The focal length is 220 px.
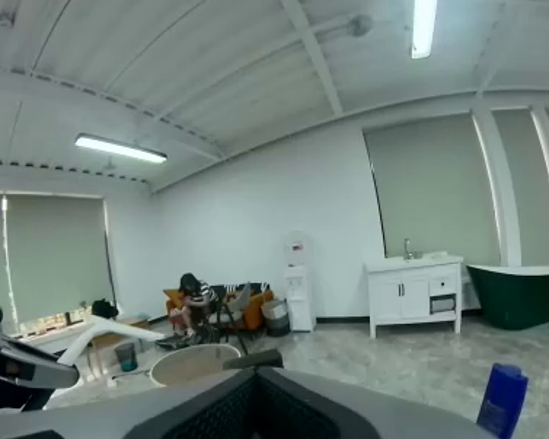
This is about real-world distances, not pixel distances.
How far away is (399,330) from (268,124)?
3.094m

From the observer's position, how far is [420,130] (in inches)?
99.35

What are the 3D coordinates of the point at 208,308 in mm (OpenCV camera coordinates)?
(-874, 1169, 2671)

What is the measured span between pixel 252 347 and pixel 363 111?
3.264 m

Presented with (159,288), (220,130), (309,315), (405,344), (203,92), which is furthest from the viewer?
(159,288)

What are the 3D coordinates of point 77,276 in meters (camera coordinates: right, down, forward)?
(-3.104, 0.773, 2.634)

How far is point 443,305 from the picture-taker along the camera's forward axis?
1825mm

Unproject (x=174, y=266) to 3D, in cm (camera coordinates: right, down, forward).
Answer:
(-193.6, 85.8, 389.5)

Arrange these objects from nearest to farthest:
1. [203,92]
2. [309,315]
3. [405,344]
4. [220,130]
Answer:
[405,344] → [203,92] → [309,315] → [220,130]

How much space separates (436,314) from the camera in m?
1.845

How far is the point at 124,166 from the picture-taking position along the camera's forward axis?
10.607ft

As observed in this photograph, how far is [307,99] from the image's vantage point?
8.602 ft

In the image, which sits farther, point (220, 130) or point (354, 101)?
point (220, 130)

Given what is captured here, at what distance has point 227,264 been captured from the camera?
342.6 cm

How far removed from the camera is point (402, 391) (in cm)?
112.2

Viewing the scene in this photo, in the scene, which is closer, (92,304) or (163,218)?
(92,304)

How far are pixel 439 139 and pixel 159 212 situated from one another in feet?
15.713

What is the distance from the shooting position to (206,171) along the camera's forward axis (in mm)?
3734

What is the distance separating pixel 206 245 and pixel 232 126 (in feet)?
6.387

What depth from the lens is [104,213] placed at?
128.02 inches

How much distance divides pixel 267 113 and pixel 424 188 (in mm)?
2162

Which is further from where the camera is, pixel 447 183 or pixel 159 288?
pixel 159 288

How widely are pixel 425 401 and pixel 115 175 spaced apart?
494.7cm
